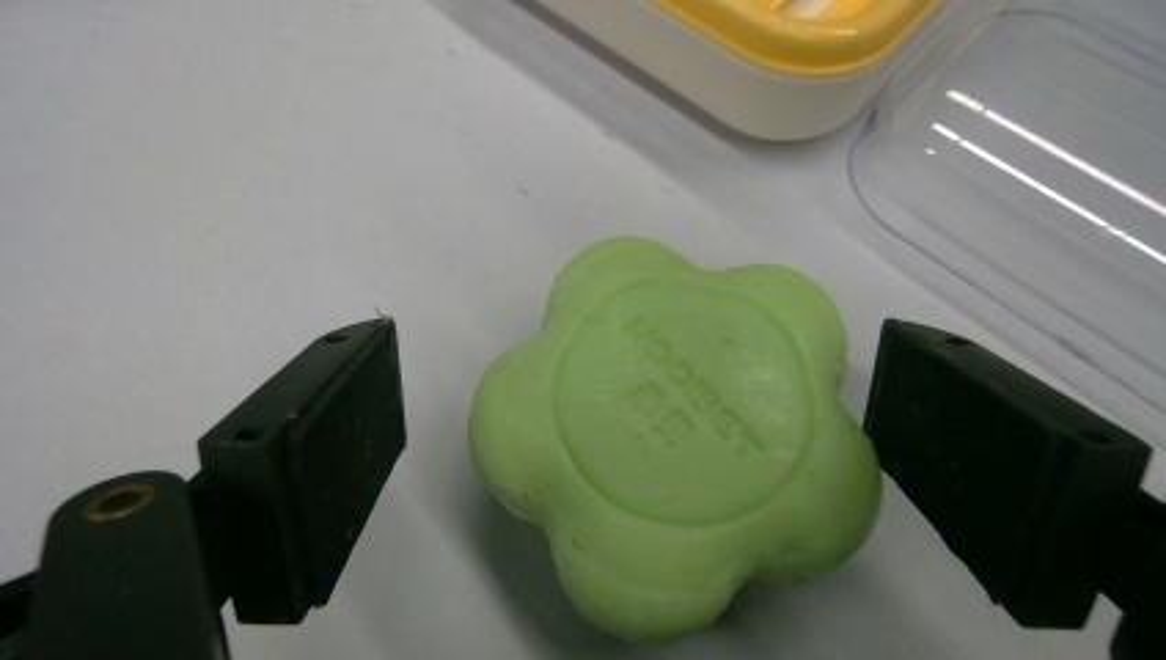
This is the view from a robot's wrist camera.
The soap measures six centimetres across.
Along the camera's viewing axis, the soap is nine centimetres out.
